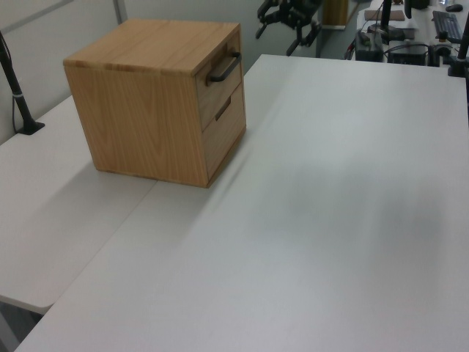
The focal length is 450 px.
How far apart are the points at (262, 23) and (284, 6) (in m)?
0.06
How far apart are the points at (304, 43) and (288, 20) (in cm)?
7.6
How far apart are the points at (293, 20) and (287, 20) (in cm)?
1.3
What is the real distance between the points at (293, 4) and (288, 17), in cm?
3.6
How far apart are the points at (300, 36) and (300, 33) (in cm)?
0.9
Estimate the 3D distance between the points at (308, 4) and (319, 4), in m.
0.03
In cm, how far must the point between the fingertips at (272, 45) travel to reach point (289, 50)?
4.3
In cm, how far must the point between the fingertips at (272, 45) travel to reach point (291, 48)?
4.5
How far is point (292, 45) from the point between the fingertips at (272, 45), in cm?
4.8
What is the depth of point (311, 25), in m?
1.05
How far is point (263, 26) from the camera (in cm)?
104.9
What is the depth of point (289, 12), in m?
1.02
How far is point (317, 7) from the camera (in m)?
0.99
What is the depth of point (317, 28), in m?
1.04
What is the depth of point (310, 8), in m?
0.99
